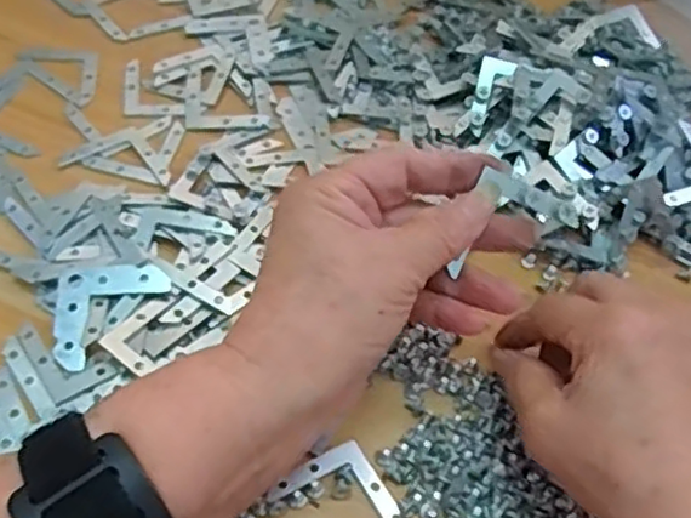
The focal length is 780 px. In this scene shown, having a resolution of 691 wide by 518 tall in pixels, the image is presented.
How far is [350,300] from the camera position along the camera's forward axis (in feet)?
0.799

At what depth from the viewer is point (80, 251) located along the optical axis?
341 millimetres

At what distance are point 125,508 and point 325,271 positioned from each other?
0.091 metres

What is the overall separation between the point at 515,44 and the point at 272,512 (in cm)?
28.4

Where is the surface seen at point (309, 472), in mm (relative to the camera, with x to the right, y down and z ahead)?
(-14, 81, 295)

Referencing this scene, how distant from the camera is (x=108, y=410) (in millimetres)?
234

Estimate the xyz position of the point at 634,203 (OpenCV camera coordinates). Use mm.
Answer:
(141, -27, 384)

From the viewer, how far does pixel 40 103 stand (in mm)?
400

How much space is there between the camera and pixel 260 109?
414mm

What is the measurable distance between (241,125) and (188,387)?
0.660ft

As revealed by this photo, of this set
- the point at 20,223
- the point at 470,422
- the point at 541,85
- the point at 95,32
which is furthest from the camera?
the point at 95,32

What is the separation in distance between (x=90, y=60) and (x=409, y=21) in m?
0.188

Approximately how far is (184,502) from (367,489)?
9.0 cm

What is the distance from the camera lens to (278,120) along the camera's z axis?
41.2cm

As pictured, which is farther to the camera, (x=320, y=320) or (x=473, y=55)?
(x=473, y=55)

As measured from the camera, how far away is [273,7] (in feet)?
1.537

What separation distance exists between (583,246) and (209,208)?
0.179 meters

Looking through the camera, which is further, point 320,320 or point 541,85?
point 541,85

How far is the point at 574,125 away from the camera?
0.392m

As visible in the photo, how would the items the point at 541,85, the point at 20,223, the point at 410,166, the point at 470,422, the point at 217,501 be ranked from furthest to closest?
the point at 541,85 → the point at 20,223 → the point at 470,422 → the point at 410,166 → the point at 217,501

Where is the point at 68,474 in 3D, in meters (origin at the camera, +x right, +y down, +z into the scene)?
(-0.079, 0.061, 0.219)

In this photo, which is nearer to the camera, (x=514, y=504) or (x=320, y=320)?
(x=320, y=320)

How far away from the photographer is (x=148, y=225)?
0.352 metres
